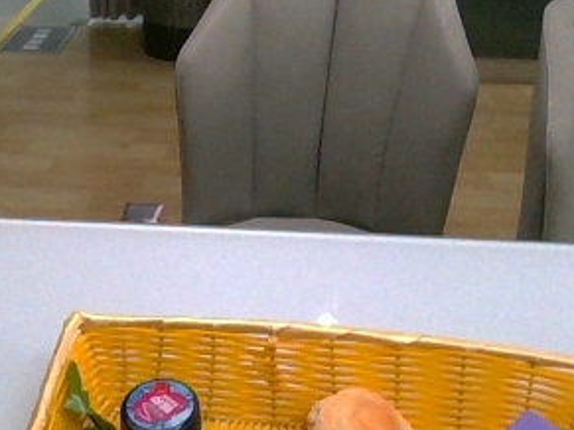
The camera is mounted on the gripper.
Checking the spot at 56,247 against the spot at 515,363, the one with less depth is the spot at 515,363.
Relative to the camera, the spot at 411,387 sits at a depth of 21.6 in.
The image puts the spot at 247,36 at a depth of 41.4 in.
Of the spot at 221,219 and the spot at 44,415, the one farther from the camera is the spot at 221,219.
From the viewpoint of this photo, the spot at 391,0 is 41.2 in away.
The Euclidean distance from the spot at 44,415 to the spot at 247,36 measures 27.6 in.
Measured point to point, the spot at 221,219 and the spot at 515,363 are 25.0 in apart.
